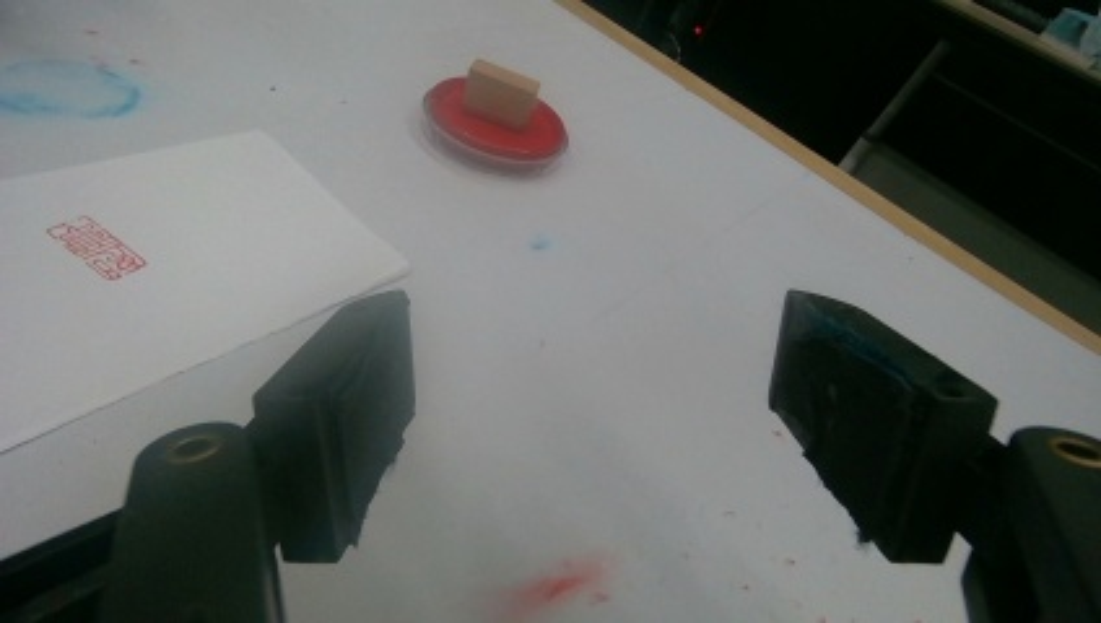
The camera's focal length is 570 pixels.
For my lab report, what is the width of the block in inches? Digits only. -> 0.9
The block, length end to end in inches? Digits only. -> 1.4
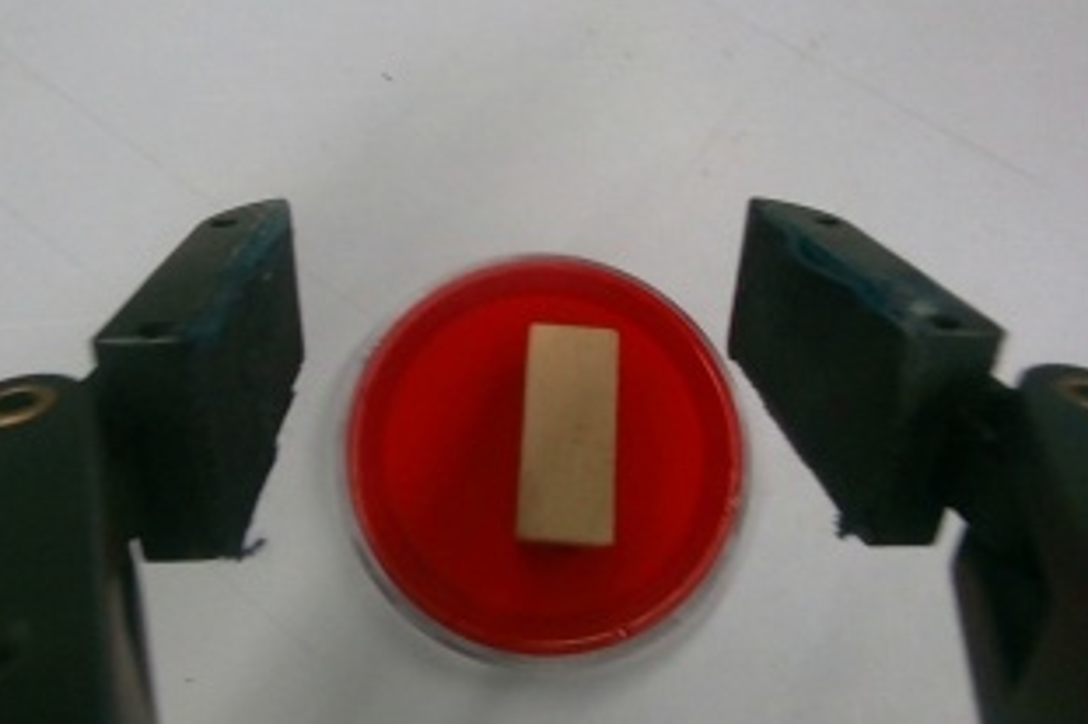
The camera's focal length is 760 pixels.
For my lab report, what is the width of the small wooden stamp block in inches? Digits only. -> 0.6
The small wooden stamp block, length end to end in inches? Digits only. -> 1.4
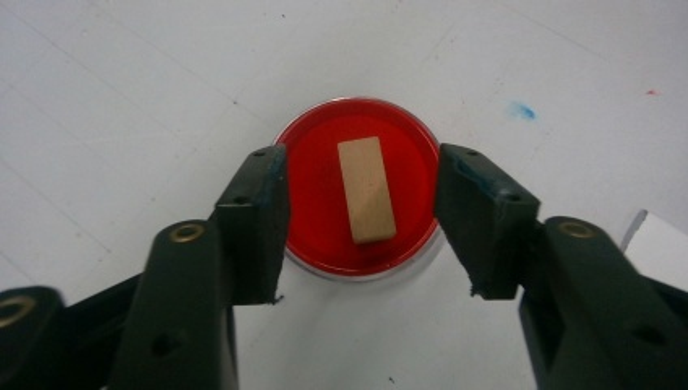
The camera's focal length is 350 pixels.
For my lab report, what is the width of the tan block in inches? Digits only. -> 0.6
The tan block, length end to end in inches? Digits only. -> 1.4
